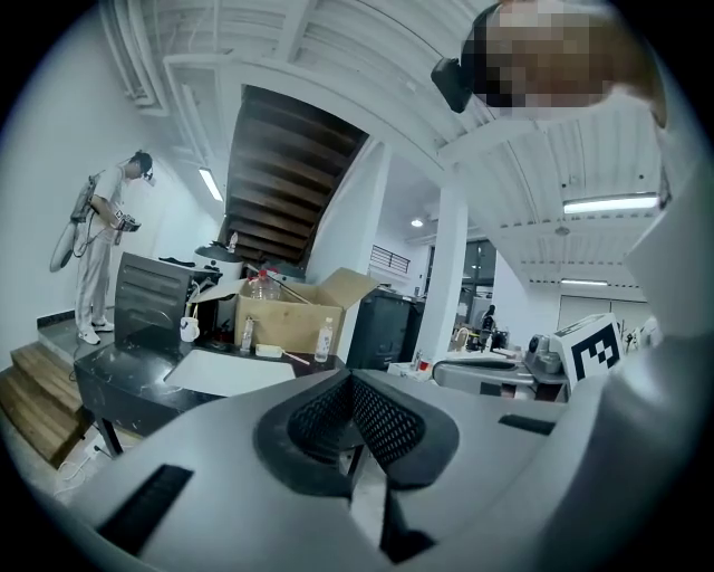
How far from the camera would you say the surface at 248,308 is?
Roughly 72.2 centimeters from the viewpoint.
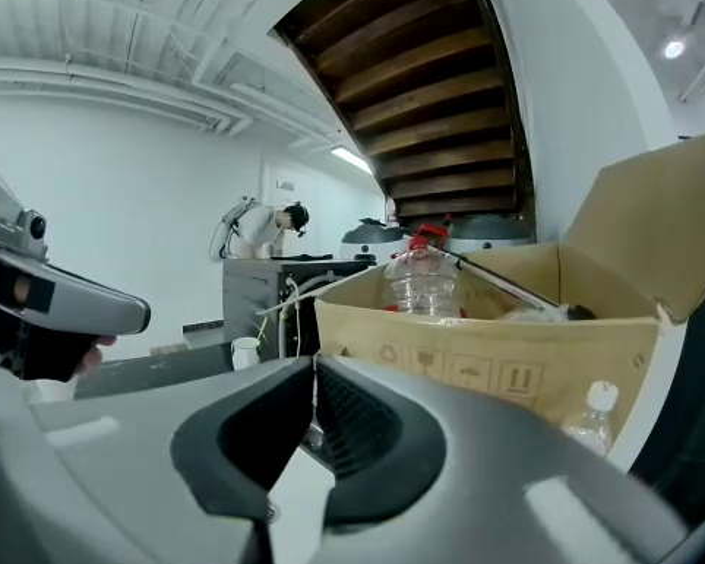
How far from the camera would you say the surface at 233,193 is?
Roughly 215.0 centimeters from the viewpoint.
